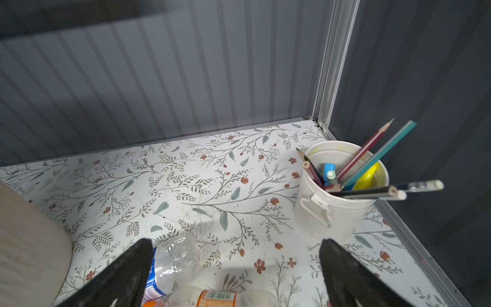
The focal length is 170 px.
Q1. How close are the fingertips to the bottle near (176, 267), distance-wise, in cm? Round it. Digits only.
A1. 16

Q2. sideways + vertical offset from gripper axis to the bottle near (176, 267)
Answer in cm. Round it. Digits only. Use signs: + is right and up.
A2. [-7, -13]

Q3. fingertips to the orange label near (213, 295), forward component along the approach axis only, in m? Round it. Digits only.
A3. 0.04

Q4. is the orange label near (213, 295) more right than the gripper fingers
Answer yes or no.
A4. no

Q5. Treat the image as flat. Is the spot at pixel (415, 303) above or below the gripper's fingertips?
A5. below

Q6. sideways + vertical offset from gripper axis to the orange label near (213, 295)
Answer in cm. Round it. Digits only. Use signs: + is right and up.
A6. [-2, -13]

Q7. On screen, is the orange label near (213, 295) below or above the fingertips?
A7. below

